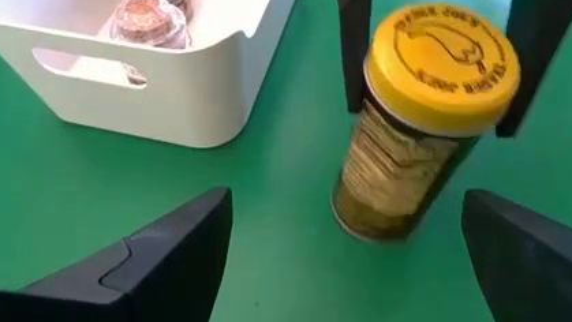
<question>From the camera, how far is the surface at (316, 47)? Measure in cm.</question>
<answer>30.0 centimeters.</answer>
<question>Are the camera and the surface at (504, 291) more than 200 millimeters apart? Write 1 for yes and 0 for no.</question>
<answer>0</answer>
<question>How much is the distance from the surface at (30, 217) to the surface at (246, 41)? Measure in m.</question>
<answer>0.143 meters.</answer>
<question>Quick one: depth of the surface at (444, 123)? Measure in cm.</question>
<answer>13.3 centimeters.</answer>
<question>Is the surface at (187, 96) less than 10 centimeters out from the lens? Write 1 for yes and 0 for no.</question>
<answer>0</answer>
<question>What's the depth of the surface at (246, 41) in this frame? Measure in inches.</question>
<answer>8.2 inches.</answer>
